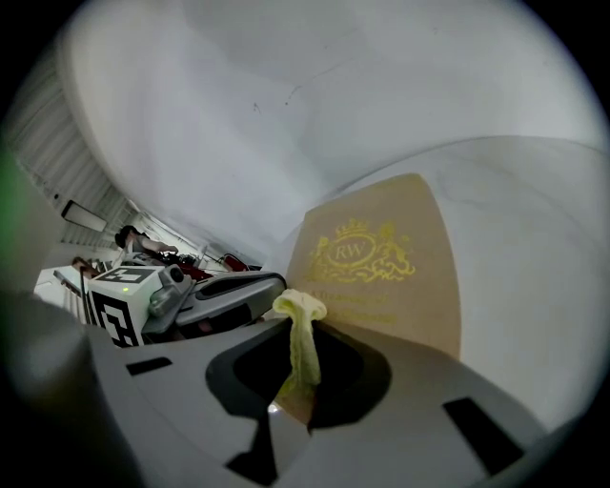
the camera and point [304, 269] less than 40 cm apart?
yes

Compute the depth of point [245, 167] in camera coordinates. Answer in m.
Roughly 0.37 m from the viewpoint.

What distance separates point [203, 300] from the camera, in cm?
Roughly 11 cm.

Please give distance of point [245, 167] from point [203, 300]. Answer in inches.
About 15 in apart.

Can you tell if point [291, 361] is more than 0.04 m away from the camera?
yes

